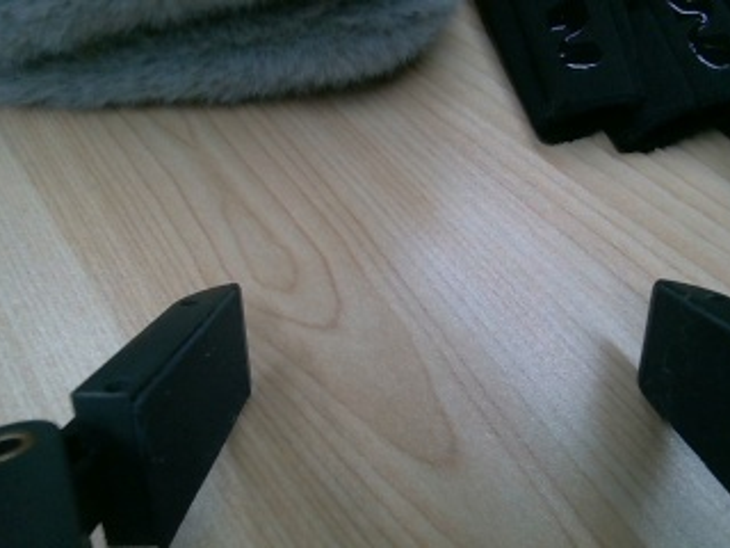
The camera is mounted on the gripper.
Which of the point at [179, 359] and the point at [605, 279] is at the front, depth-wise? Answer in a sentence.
It's the point at [179, 359].
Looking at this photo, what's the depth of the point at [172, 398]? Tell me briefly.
Somewhere near 6.5 cm.
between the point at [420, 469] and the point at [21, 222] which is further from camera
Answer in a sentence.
I think the point at [21, 222].
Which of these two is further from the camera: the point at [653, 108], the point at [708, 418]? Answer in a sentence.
That would be the point at [653, 108].
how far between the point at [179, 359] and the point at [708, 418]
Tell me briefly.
Roughly 7.5 cm in a straight line.
